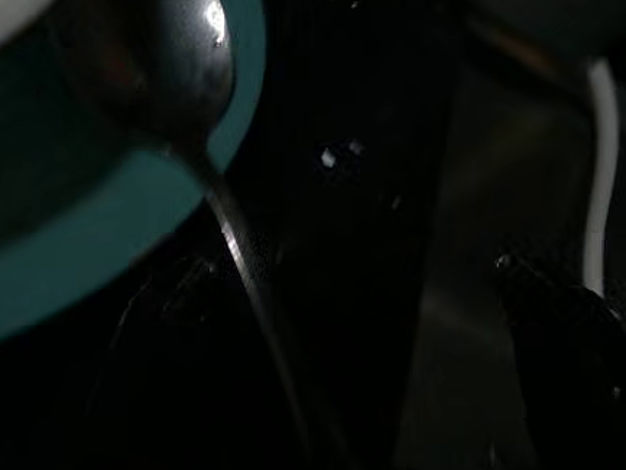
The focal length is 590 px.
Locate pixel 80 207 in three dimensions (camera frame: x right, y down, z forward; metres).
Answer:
(-0.047, -0.006, 0.121)

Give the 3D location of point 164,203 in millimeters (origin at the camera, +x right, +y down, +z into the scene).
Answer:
(-31, -7, 125)

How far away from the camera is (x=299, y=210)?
17.0 centimetres

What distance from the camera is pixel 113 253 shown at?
11.8cm

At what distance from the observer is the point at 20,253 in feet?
0.370

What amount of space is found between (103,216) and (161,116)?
0.087 feet

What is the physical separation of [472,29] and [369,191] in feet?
0.465

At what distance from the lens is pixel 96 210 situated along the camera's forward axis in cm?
12.1

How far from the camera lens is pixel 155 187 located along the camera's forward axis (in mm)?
126

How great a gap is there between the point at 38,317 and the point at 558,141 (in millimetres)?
280

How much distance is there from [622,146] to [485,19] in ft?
0.355

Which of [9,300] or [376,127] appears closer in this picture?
[9,300]

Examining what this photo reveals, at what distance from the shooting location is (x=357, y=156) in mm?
191

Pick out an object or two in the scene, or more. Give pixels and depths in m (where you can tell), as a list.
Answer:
- teal plate (25, 268): 0.112 m
- spoon (162, 51)

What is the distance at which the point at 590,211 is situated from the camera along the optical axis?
331 mm

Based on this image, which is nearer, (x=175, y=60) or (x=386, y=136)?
(x=175, y=60)

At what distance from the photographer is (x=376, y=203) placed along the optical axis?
0.187 meters

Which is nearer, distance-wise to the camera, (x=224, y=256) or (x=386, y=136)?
(x=224, y=256)
